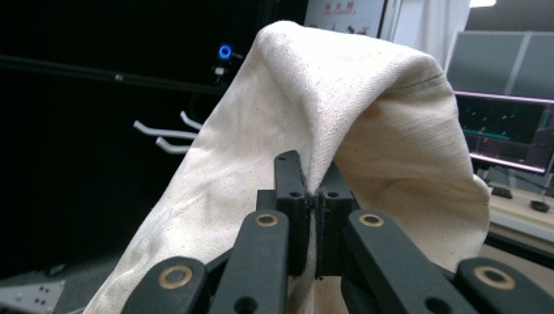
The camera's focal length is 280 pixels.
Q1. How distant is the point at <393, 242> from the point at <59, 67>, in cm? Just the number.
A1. 134

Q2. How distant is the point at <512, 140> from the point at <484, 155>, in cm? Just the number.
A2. 14

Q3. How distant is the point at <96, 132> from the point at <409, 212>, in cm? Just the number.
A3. 139

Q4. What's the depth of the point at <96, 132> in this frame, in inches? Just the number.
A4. 49

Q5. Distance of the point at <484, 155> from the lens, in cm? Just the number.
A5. 147

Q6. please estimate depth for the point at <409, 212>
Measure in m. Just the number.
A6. 0.16

